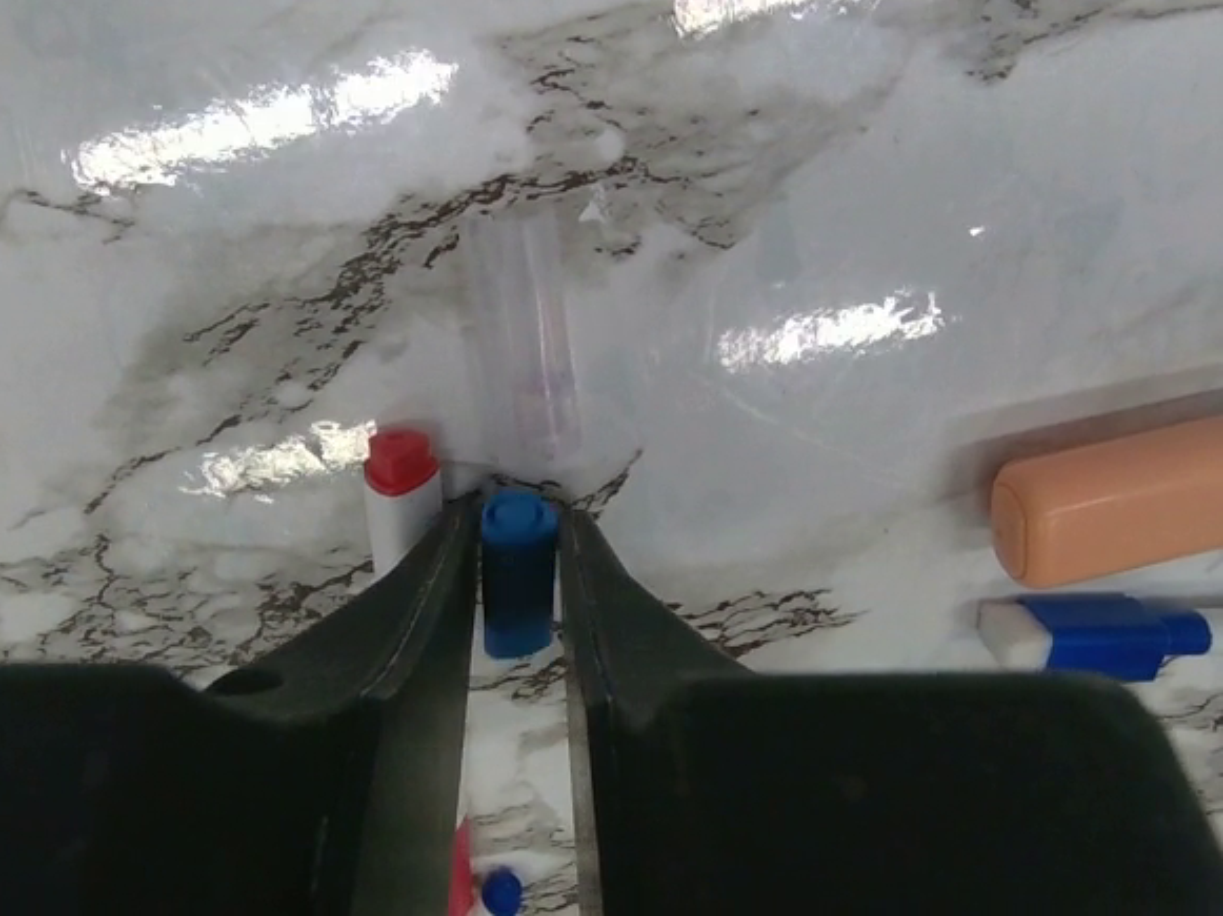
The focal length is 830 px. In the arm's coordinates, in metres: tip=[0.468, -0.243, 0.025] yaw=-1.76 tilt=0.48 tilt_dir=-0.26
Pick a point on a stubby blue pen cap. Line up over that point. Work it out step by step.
Stubby blue pen cap: pixel (518, 590)
Spot straight below the gripper: (519, 524)
Offset right in the picture ≈ 0.000 m
Offset up in the picture ≈ -0.006 m
Picture right, in the arm's axes = (cos(yaw), sin(yaw)) = (cos(-1.76), sin(-1.76)) = (-0.188, -0.982)
Picture up, in the arm's axes = (-sin(yaw), cos(yaw)) = (0.982, -0.188)
Move = offset right * picture right + offset up * picture up = 0.000 * (-0.188, -0.982) + (-0.006) * (0.982, -0.188) = (-0.006, 0.001) m
Goal = tip + move = (0.468, -0.243) + (-0.006, 0.001) = (0.462, -0.242) m
Distance to move = sqrt((-0.006)^2 + 0.001^2) = 0.006 m
Lined up before the move (within 0.02 m)? 0.006 < 0.02, so yes
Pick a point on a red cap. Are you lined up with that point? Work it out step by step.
Red cap: pixel (398, 466)
Spot straight below the gripper: (519, 524)
Offset right in the picture ≈ -0.019 m
Offset up in the picture ≈ 0.015 m
Picture right, in the arm's axes = (cos(yaw), sin(yaw)) = (cos(-1.76), sin(-1.76)) = (-0.188, -0.982)
Picture up, in the arm's axes = (-sin(yaw), cos(yaw)) = (0.982, -0.188)
Move = offset right * picture right + offset up * picture up = -0.019 * (-0.188, -0.982) + 0.015 * (0.982, -0.188) = (0.018, 0.016) m
Goal = tip + move = (0.468, -0.243) + (0.018, 0.016) = (0.486, -0.227) m
Distance to move = sqrt(0.018^2 + 0.016^2) = 0.024 m
Lined up (within 0.02 m)? 0.024 >= 0.02, so no
